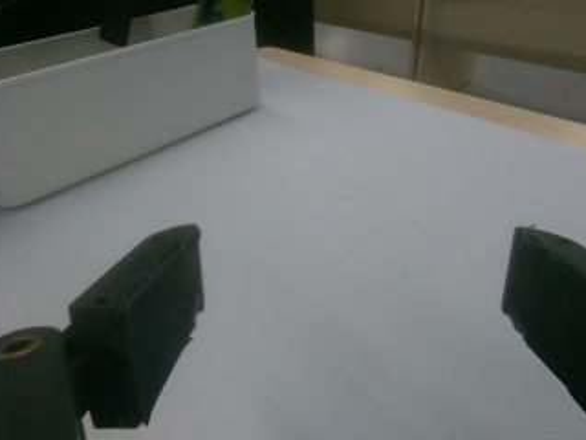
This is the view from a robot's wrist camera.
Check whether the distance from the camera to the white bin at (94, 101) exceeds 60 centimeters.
no
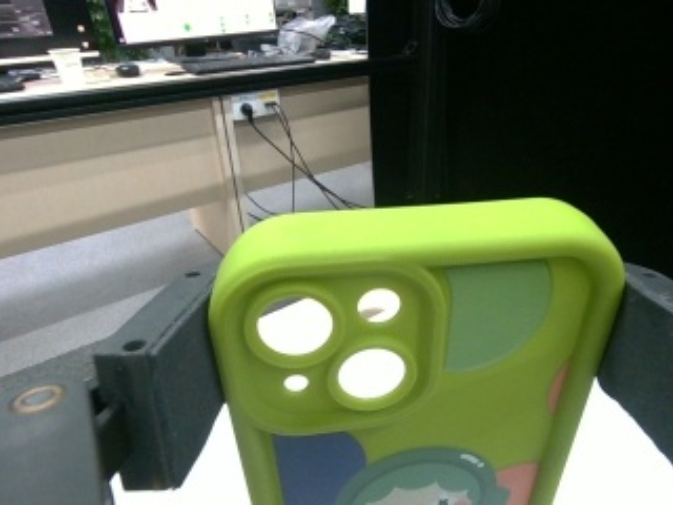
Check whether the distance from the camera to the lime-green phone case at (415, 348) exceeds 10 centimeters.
no
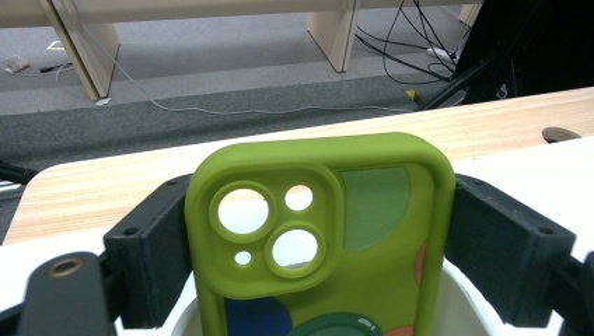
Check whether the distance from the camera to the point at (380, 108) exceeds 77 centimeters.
yes
